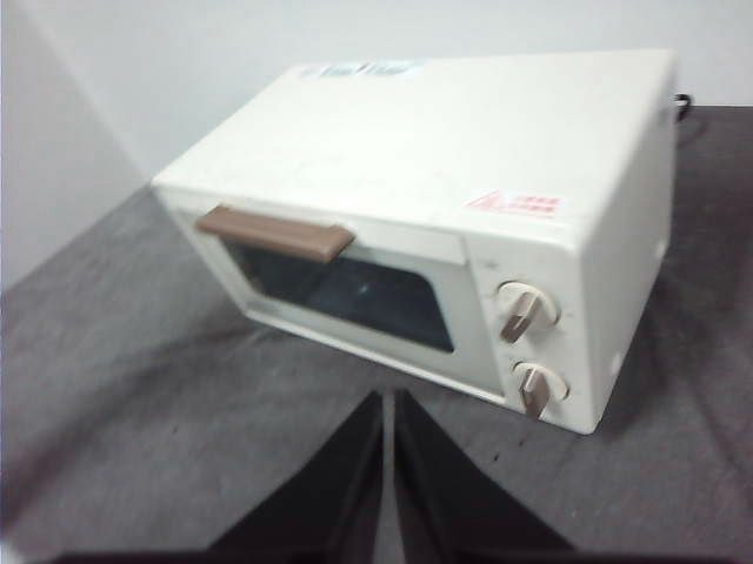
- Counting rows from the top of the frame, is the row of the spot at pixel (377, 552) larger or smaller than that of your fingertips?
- The row number is larger for the spot at pixel (377, 552).
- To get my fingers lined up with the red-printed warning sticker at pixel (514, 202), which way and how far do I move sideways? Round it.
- Probably 7 centimeters right.
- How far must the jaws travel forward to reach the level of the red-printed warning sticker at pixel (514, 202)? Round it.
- The red-printed warning sticker at pixel (514, 202): 18 centimeters.
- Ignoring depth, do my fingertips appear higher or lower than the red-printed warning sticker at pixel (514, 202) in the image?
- In the image, the fingertips appear lower than the red-printed warning sticker at pixel (514, 202).
